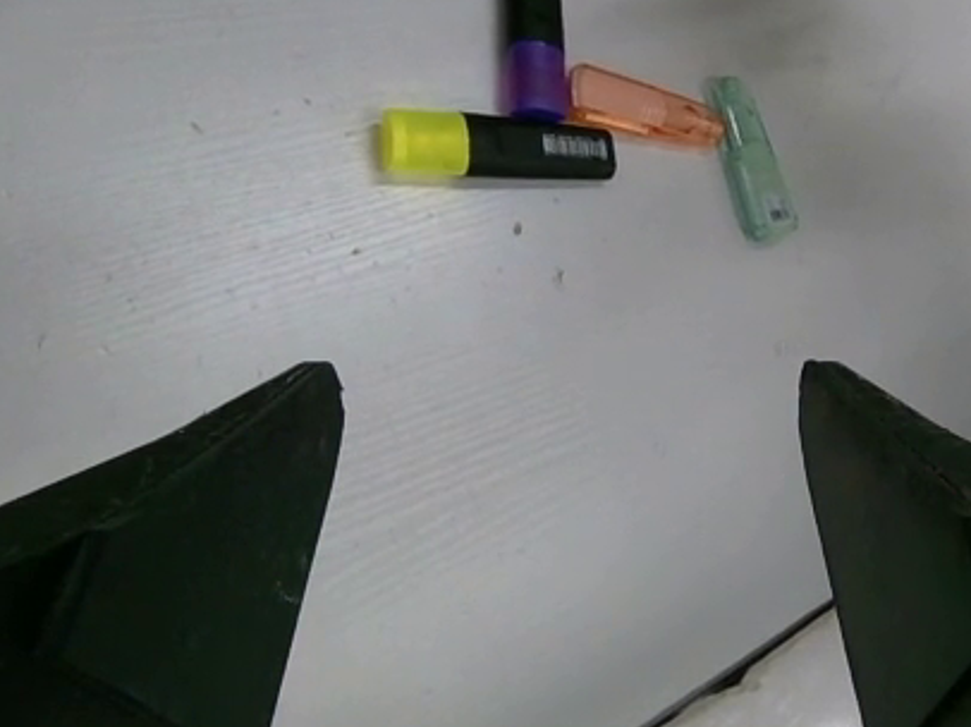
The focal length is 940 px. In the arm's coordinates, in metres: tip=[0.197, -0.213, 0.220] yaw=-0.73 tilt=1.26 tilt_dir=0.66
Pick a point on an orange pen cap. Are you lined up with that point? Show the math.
Orange pen cap: at (623, 104)
Where the gripper would land, going straight down: (290, 495)
Offset right in the picture: about 0.126 m
Offset up in the picture: about 0.179 m
Picture right, in the arm's axes = (cos(yaw), sin(yaw)) = (cos(-0.73), sin(-0.73)) = (0.745, -0.667)
Picture up, in the arm's axes = (-sin(yaw), cos(yaw)) = (0.667, 0.745)
Move = offset right * picture right + offset up * picture up = 0.126 * (0.745, -0.667) + 0.179 * (0.667, 0.745) = (0.213, 0.049) m
Target = tip + move = (0.197, -0.213) + (0.213, 0.049) = (0.410, -0.164) m
Distance to move = sqrt(0.213^2 + 0.049^2) = 0.219 m
Lined up (within 0.02 m)? 0.219 >= 0.02, so no
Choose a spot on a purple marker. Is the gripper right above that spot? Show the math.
Purple marker: at (536, 92)
Where the gripper would land, going straight down: (290, 495)
Offset right in the picture: about 0.082 m
Offset up in the picture: about 0.171 m
Picture right, in the arm's axes = (cos(yaw), sin(yaw)) = (cos(-0.73), sin(-0.73)) = (0.745, -0.667)
Picture up, in the arm's axes = (-sin(yaw), cos(yaw)) = (0.667, 0.745)
Move = offset right * picture right + offset up * picture up = 0.082 * (0.745, -0.667) + 0.171 * (0.667, 0.745) = (0.175, 0.073) m
Target = tip + move = (0.197, -0.213) + (0.175, 0.073) = (0.372, -0.140) m
Distance to move = sqrt(0.175^2 + 0.073^2) = 0.190 m
Lined up (within 0.02 m)? 0.190 >= 0.02, so no
